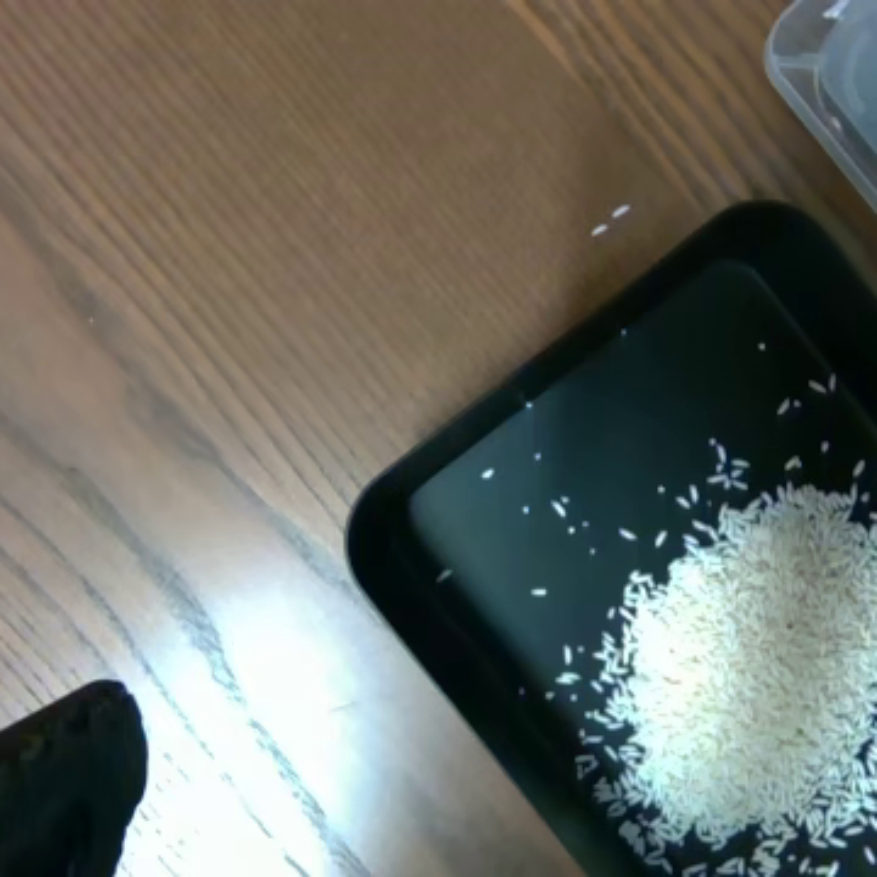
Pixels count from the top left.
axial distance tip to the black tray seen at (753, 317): 21 centimeters.
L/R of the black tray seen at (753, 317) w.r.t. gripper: Right.
